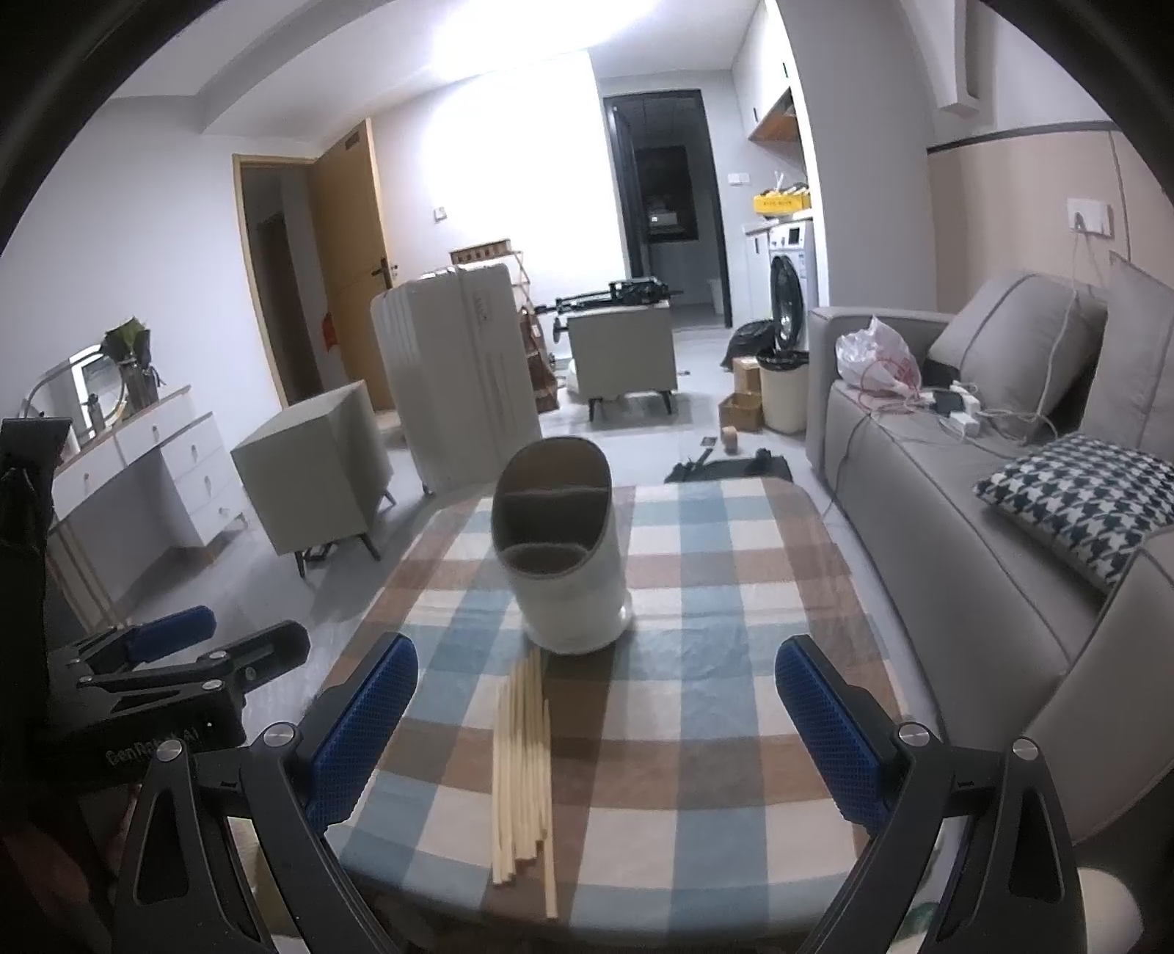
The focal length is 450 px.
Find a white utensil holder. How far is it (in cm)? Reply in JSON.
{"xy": [562, 558], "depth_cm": 38.4}
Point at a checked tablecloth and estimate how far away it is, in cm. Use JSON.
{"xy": [705, 661], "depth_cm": 39.1}
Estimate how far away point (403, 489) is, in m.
1.677
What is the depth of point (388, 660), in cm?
10.1
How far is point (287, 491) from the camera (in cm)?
106.5
